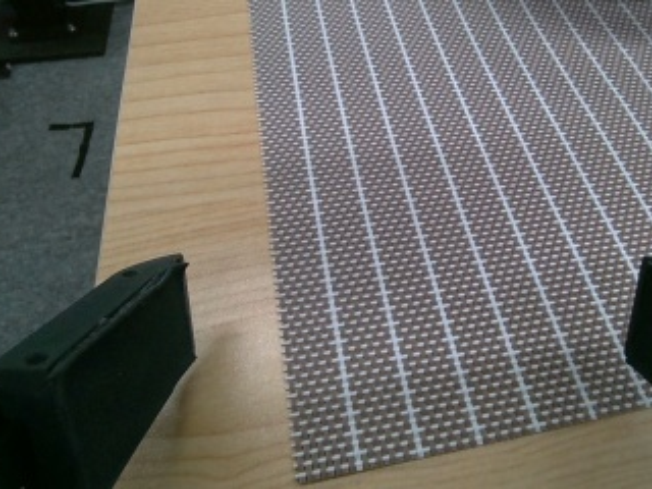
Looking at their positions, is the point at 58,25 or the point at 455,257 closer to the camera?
the point at 455,257

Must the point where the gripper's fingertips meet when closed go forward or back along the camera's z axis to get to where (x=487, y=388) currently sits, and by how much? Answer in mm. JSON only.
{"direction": "back", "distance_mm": 18}

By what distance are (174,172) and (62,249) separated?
0.881 meters

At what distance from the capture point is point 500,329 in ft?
0.328

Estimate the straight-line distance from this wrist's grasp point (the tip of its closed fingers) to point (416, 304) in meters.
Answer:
0.010

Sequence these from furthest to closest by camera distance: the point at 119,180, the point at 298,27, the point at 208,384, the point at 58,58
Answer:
the point at 58,58 > the point at 298,27 > the point at 119,180 > the point at 208,384

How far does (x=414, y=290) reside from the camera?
0.106 meters

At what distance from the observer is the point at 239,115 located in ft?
0.458

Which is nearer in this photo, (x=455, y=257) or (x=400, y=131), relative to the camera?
(x=455, y=257)

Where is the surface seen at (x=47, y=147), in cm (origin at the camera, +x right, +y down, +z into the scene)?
(-60.1, -21.1, 102.0)

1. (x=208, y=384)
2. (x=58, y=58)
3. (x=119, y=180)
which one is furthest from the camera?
(x=58, y=58)

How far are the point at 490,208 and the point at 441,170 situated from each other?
18 mm

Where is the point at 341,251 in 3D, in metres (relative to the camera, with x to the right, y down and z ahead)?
(0.004, 0.002, 0.113)

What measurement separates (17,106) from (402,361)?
127.3 centimetres

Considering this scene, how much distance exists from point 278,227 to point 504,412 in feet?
0.231

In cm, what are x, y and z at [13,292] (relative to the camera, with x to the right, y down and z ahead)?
(-55.9, 8.6, 84.9)

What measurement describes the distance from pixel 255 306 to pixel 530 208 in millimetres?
77

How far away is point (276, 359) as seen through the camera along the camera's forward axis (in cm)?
10.1

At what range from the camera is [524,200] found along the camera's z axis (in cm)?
11.7

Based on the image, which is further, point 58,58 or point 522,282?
point 58,58

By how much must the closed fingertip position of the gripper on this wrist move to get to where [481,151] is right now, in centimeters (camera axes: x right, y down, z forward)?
(2.5, -3.5, 1.4)

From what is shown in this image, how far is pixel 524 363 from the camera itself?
9.6cm

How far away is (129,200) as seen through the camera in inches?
4.98

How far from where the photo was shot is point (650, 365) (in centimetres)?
7.4

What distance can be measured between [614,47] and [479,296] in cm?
11.2

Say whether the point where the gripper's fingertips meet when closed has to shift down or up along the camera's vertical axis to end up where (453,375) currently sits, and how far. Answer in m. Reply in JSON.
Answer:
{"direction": "down", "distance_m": 0.022}

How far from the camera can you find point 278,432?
9.4cm
